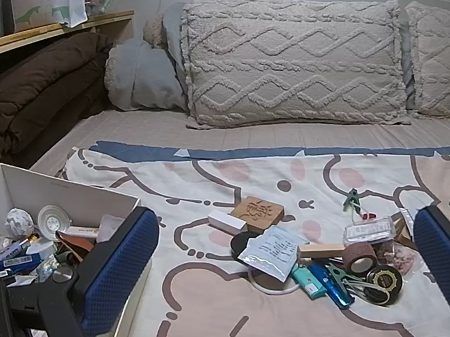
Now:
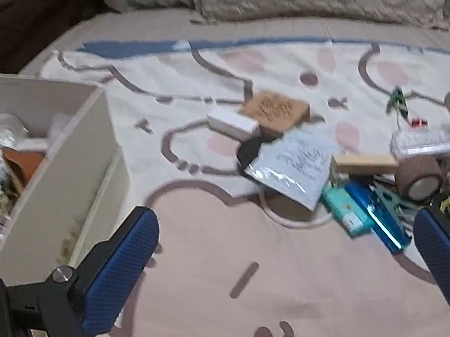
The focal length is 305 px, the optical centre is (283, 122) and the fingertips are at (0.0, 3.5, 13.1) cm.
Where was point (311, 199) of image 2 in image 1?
[283, 275]
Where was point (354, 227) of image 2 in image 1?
[313, 292]
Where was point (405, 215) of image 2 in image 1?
[349, 283]
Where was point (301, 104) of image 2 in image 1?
[278, 207]
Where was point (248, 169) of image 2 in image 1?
[239, 255]
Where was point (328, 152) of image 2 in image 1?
[296, 243]
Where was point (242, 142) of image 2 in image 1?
[234, 236]
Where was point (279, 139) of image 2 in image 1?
[261, 234]
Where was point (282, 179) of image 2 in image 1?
[263, 262]
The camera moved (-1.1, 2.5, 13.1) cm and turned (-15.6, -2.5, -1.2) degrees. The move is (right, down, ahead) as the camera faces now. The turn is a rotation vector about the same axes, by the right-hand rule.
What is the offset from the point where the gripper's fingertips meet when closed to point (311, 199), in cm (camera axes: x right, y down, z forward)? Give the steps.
Match in image 1: (283, 275)
Lens distortion: too large to triangulate
Estimated depth ≈ 26.2 cm
Right of the camera ≈ 2.5 cm
Down from the camera ≈ 6.8 cm
Offset = (right, down, depth) − fingertips = (2.5, 6.8, 26.2) − (0.0, 3.5, 13.1) = (2.5, 3.3, 13.1) cm
Would the fingertips close on that exact spot? no
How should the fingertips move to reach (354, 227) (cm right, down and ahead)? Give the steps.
Match in image 1: (313, 292)
Lens distortion: significant, but it mostly cancels in the depth
With the camera's turn undone = (313, 292) rotated by (15.6, 2.5, 1.2) degrees = (320, 197)
Shift in x = 320 − 354 = -34 px
Pixels from centre = 320 − 283 = 37 px
Depth = (focal length × move right − pixels from centre × move ahead) ÷ shift = (305 × (-1.1) − 37 × 13.1) ÷ (-34) = (-335.5 − 484.7) ÷ (-34) = -820.2 ÷ (-34) = 24.1 cm
Right of the camera ≈ 6.0 cm
Down from the camera ≈ 8.8 cm
Offset = (right, down, depth) − fingertips = (6.0, 8.8, 24.1) − (0.0, 3.5, 13.1) = (6.0, 5.3, 11.0) cm
Would the fingertips close on that exact spot? no
